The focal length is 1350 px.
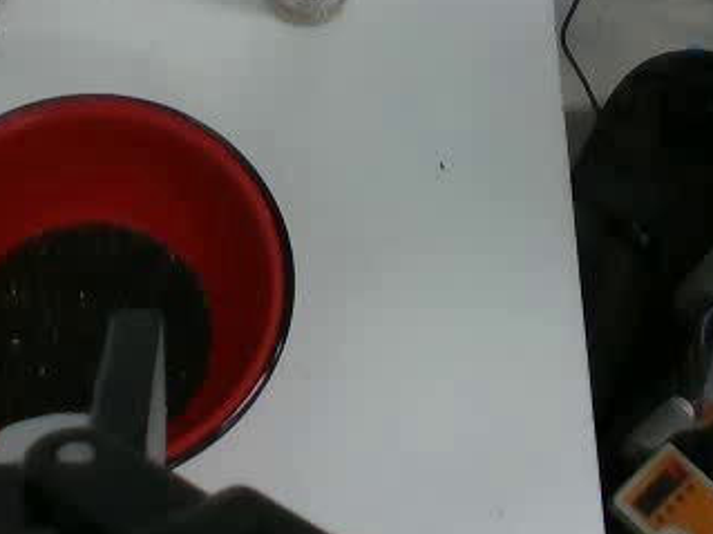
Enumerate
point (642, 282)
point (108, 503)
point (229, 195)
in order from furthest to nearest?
point (642, 282) → point (229, 195) → point (108, 503)

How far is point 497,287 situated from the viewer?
0.578 metres

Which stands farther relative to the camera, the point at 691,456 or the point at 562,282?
the point at 691,456

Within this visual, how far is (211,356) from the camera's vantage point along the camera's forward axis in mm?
545

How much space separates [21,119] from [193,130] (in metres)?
0.068

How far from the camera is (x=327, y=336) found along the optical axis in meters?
0.565

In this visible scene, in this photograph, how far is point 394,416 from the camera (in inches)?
21.92

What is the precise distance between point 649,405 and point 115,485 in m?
0.836

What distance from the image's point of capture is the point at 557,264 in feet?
1.915

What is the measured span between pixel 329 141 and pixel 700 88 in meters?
0.550

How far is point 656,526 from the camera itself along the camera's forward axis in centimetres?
89.8

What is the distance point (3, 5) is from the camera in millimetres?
600

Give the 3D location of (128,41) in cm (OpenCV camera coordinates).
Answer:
(-10.3, -10.2, 60.0)

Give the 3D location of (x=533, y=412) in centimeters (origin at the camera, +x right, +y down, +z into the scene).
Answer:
(7.1, 5.9, 56.3)

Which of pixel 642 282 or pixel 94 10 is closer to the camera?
pixel 94 10

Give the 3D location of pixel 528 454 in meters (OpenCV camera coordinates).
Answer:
(0.068, 0.075, 0.557)

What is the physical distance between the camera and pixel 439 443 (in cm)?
55.5

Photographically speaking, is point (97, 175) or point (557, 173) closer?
point (97, 175)

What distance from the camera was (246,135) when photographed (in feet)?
1.939

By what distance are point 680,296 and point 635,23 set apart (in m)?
0.354

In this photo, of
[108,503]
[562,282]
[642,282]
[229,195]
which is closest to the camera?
[108,503]

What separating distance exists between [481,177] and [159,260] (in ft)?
0.476

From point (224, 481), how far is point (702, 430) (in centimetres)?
46.2
